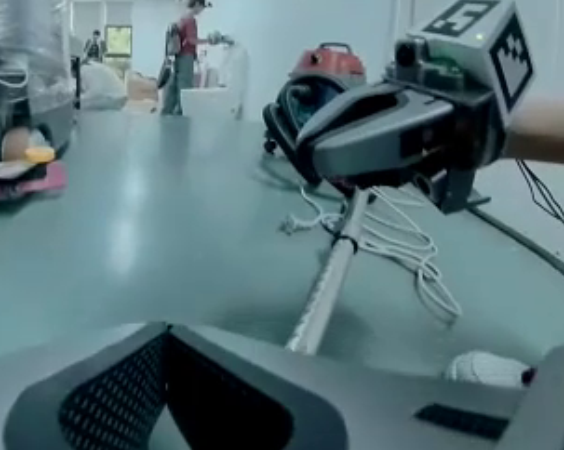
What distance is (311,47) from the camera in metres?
1.740

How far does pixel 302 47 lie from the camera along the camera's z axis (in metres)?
1.836

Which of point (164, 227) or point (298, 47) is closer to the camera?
point (164, 227)

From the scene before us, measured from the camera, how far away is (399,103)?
0.196m

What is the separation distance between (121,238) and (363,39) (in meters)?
1.494

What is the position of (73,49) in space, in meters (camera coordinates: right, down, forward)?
(-1.490, -1.375, 1.471)

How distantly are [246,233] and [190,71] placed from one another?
3376 millimetres

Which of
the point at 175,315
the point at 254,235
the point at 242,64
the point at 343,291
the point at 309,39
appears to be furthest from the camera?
the point at 242,64

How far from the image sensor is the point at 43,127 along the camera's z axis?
0.475 meters

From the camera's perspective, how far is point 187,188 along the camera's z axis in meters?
0.668

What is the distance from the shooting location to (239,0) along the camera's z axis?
2746 millimetres

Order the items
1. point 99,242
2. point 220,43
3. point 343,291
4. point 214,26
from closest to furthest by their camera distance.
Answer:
point 99,242 < point 343,291 < point 220,43 < point 214,26

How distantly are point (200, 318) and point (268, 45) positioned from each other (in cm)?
260.0

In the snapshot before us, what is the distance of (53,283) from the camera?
10.95 inches

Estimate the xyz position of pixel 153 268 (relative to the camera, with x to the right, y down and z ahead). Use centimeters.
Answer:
(-17.9, 6.8, 37.5)

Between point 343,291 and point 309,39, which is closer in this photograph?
point 343,291

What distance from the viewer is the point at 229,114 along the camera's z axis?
290.0 cm

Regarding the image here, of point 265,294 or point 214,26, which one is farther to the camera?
point 214,26

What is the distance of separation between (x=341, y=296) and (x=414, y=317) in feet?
0.376

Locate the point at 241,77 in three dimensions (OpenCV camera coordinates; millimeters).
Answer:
(-364, -1630, 2874)

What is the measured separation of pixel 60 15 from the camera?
0.468m

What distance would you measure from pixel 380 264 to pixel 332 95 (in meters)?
0.661

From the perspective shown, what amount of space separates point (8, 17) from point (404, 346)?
33.40 inches
